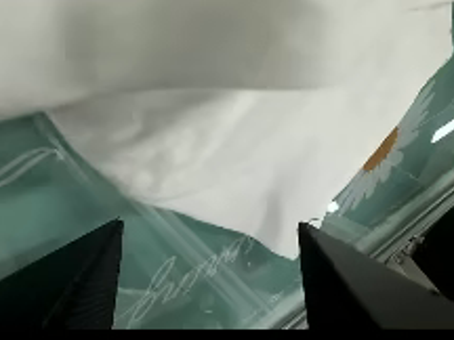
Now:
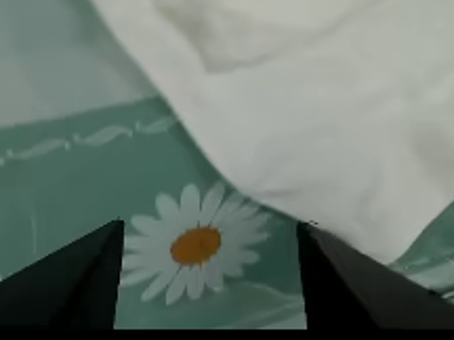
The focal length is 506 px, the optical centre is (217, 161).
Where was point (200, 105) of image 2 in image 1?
out of view
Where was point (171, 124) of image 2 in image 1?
out of view
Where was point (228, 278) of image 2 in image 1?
out of view
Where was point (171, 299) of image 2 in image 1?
out of view
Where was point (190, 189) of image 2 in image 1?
out of view
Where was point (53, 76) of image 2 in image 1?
out of view
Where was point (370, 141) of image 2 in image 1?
[202, 197]
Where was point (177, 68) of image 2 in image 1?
out of view
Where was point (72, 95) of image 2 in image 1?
out of view
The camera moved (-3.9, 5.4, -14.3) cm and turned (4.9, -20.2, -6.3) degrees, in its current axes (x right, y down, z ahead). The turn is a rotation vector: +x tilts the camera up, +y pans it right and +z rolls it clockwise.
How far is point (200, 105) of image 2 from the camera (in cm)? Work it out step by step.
In image 1: out of view, so can't triangulate
Estimated depth ≈ 29.3 cm
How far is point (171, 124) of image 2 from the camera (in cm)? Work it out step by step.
In image 1: out of view, so can't triangulate
Estimated depth ≈ 29.3 cm
